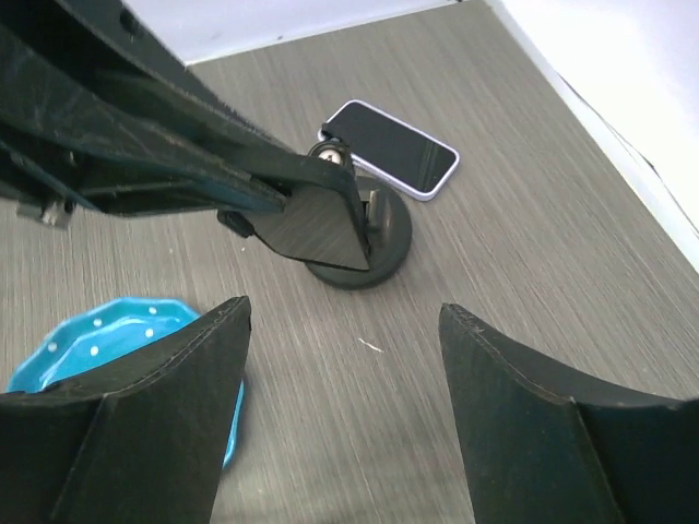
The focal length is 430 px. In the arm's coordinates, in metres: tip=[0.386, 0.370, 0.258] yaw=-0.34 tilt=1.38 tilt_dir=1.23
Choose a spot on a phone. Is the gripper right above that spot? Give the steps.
Phone: pixel (411, 161)
Going straight down, the gripper lands at: (342, 420)
Offset right in the picture ≈ 0.071 m
Offset up in the picture ≈ 0.264 m
Picture right, in the arm's axes = (cos(yaw), sin(yaw)) = (cos(-0.34), sin(-0.34)) = (0.943, -0.333)
Picture up, in the arm's axes = (-sin(yaw), cos(yaw)) = (0.333, 0.943)
Move = offset right · picture right + offset up · picture up = 0.071 · (0.943, -0.333) + 0.264 · (0.333, 0.943) = (0.155, 0.225) m
New position = tip + move = (0.386, 0.370) + (0.155, 0.225) = (0.541, 0.595) m
Length of the move = √(0.155² + 0.225²) = 0.273 m
Lined up (within 0.02 m)? 0.273 ≥ 0.02, so no
